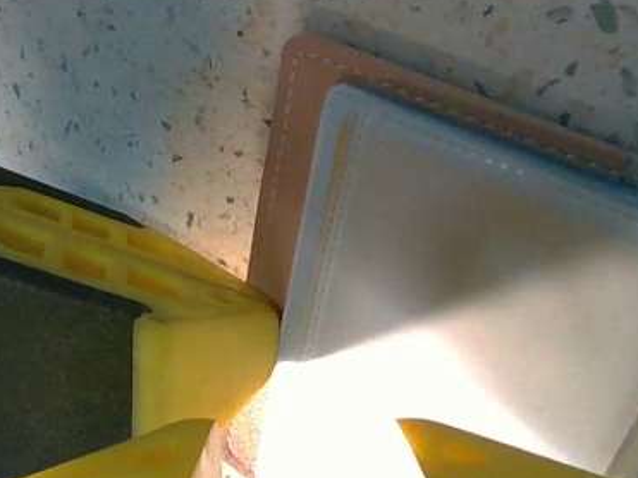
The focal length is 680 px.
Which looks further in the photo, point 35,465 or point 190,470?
point 35,465

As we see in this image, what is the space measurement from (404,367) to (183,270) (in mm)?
46

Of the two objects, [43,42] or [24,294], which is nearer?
[24,294]

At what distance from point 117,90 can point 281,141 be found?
0.05 m

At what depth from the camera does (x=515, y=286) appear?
96 mm

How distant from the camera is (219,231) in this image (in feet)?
0.49

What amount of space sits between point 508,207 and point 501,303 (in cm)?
1.5

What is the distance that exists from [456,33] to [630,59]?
0.03 metres

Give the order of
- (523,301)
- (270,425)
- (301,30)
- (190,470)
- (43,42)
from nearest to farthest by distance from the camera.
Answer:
1. (190,470)
2. (523,301)
3. (301,30)
4. (270,425)
5. (43,42)

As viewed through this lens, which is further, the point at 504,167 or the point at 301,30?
the point at 301,30

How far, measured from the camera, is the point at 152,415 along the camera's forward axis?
107 mm

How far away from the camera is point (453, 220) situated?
0.10m

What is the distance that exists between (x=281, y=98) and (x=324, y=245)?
29mm

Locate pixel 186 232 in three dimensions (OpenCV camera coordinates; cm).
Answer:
(-3.1, -0.1, 15.6)

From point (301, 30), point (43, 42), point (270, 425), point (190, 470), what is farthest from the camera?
point (43, 42)

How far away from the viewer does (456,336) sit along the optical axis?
0.10m

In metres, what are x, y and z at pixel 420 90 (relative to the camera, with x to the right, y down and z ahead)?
(0.016, -0.023, 0.105)

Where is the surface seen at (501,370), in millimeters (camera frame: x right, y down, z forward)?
(27, 19, 102)

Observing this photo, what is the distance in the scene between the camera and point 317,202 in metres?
0.12

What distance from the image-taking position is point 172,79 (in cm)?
14.3

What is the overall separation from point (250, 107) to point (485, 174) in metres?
0.06

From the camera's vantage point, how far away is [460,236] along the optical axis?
0.10m

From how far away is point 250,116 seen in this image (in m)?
0.13
